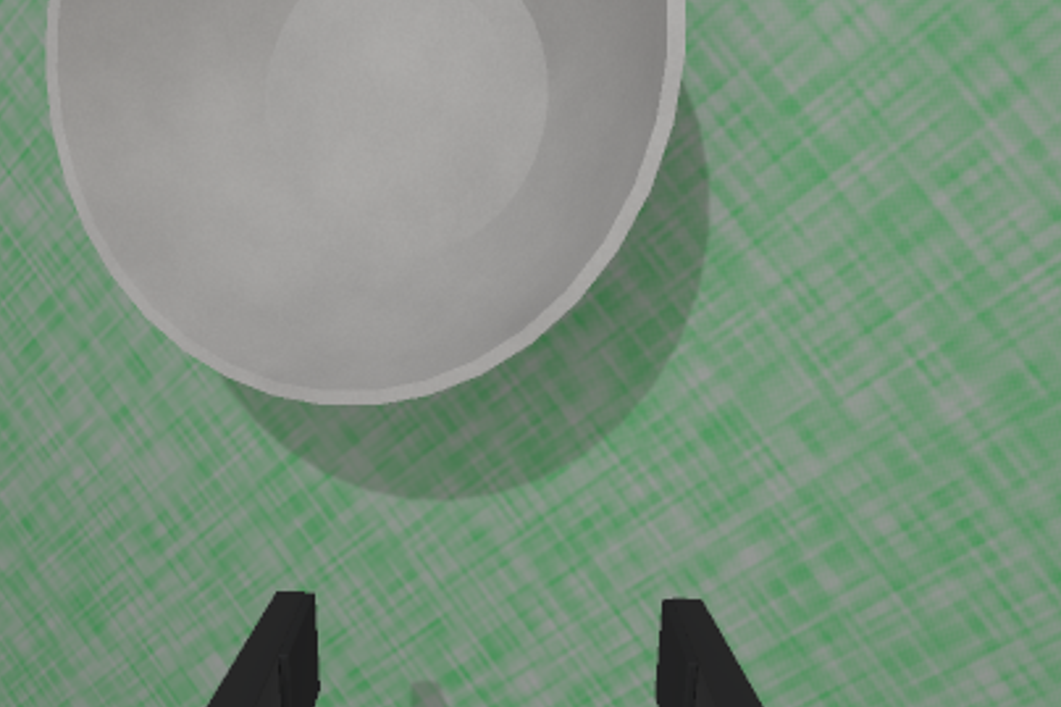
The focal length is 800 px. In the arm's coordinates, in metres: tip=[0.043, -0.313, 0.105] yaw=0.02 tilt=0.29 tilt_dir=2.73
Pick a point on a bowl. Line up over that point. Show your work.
Bowl: pixel (361, 122)
Where the gripper would land: (541, 558)
Gap right in the picture ≈ -0.046 m
Gap up in the picture ≈ 0.106 m
Picture right, in the arm's axes = (cos(yaw), sin(yaw)) = (cos(0.02), sin(0.02)) = (1.000, 0.020)
Picture up, in the arm's axes = (-sin(yaw), cos(yaw)) = (-0.020, 1.000)
Move = gap right × picture right + gap up × picture up = -0.046 × (1.000, 0.020) + 0.106 × (-0.020, 1.000) = (-0.048, 0.105) m
Target = tip + move = (0.043, -0.313) + (-0.048, 0.105) = (-0.005, -0.208) m
Distance to move = √((-0.048)² + 0.105²) = 0.115 m
Lined up to begin with (within 0.02 m)? 0.115 ≥ 0.02, so no
